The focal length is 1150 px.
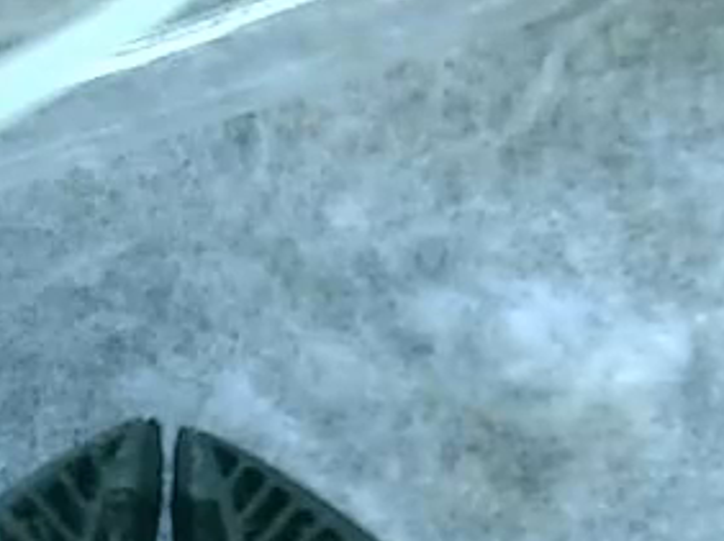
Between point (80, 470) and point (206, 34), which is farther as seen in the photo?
point (206, 34)

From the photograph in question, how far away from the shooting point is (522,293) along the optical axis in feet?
0.458

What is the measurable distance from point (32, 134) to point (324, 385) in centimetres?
4.7

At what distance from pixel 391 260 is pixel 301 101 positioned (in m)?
0.023

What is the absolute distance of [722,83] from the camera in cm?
14.4

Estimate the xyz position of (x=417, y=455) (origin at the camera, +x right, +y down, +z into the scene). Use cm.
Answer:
(0.6, 2.2, 13.7)

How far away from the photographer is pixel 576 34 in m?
0.144

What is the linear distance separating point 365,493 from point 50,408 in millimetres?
39

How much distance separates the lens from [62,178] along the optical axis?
0.458 ft

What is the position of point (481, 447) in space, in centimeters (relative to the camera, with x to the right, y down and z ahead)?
(1.4, 2.1, 13.8)

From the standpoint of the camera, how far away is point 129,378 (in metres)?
0.136

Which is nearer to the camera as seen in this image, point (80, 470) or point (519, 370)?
point (80, 470)

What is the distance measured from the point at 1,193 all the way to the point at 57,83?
0.051 feet

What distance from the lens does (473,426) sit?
0.452 feet

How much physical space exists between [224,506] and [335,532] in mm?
11

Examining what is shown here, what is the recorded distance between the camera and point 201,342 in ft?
0.451

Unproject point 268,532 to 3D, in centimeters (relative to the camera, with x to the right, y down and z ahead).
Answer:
(-0.9, 2.5, 11.1)

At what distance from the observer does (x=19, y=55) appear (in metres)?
0.137

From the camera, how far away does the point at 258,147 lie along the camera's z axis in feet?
0.462

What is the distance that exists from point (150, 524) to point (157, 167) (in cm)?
4.4

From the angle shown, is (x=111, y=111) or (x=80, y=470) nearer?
(x=80, y=470)
